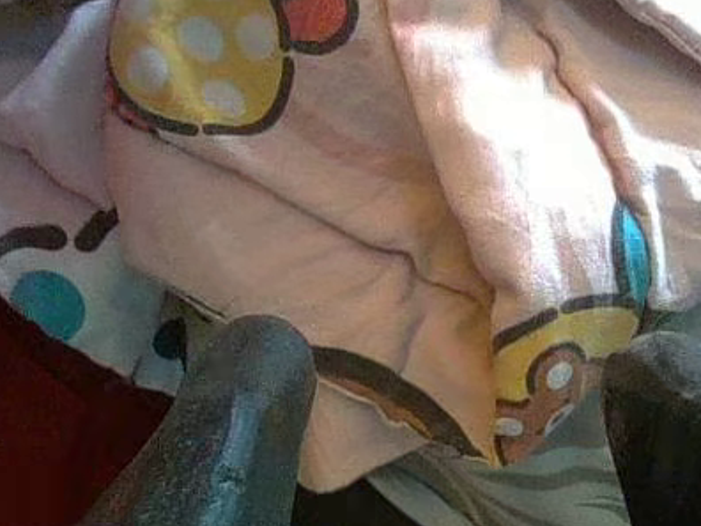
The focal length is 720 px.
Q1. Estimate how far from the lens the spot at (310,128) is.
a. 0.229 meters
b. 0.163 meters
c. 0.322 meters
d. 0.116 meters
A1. a. 0.229 meters

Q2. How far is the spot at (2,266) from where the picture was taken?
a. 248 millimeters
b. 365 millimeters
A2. a. 248 millimeters

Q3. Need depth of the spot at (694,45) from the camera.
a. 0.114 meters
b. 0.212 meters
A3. b. 0.212 meters

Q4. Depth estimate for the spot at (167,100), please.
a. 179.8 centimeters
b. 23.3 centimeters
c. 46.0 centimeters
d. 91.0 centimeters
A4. b. 23.3 centimeters

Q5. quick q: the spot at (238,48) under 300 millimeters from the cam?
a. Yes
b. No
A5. a. Yes

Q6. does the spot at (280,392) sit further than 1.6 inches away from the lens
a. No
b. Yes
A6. b. Yes

